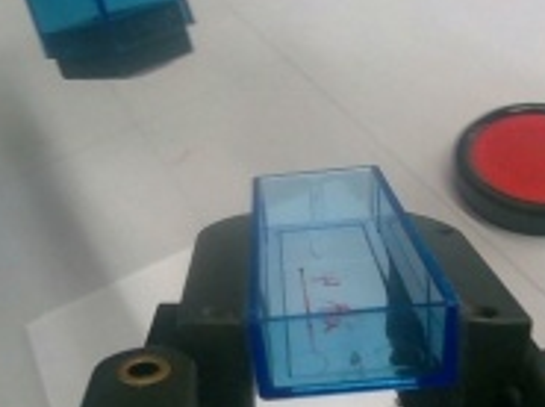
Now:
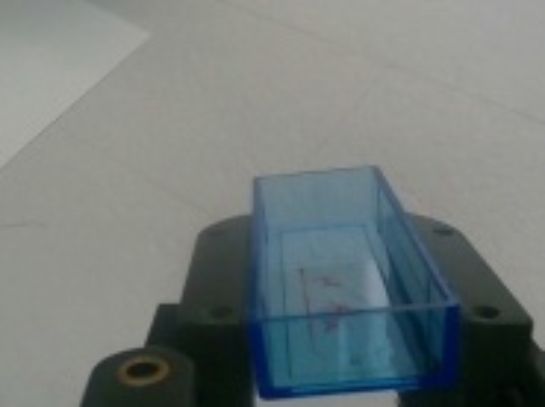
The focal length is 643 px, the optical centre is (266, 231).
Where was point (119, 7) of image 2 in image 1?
hidden
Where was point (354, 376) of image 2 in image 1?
moved
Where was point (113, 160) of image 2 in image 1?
out of view
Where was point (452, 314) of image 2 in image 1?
on the gripper
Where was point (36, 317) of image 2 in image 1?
out of view
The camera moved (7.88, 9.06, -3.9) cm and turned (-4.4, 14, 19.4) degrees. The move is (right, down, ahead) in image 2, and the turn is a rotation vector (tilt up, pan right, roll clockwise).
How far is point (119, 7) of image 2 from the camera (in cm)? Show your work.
Match in image 1: hidden, so can't triangulate
Estimated depth: about 29.4 cm
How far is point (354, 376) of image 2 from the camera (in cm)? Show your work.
Match in image 1: it moved, so can't triangulate
Estimated depth: about 7.5 cm
